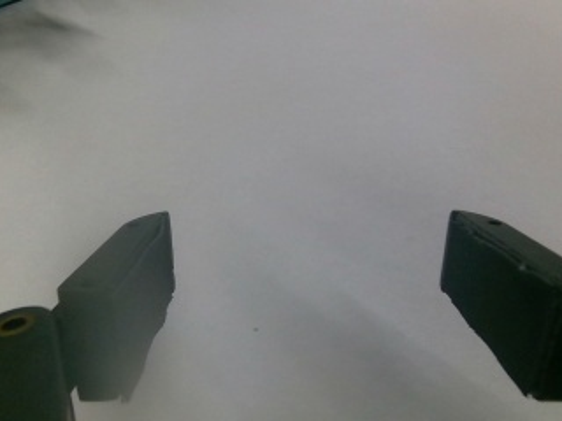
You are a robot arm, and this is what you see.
**Does the gap between the lens and the spot at pixel column 346, row 121 exceed 9 cm?**
Yes.

**What's the depth to the spot at pixel column 438, row 71, in cm?**
21.8 cm.

**hey which is further back, the spot at pixel column 116, row 72 or the spot at pixel column 538, row 307**
The spot at pixel column 116, row 72.

**Tell me if the spot at pixel column 237, row 120 is beyond 10 cm from the camera.**
Yes.

**How far back from the lens is the spot at pixel column 185, row 216, in cm?**
16.7 cm.

**Find the distance between the spot at pixel column 237, row 120 and the spot at pixel column 116, row 72. Answer in cm.**
9.8 cm.

**Need depth of the spot at pixel column 109, row 244 from the camera. Answer in cm.**
7.8 cm.

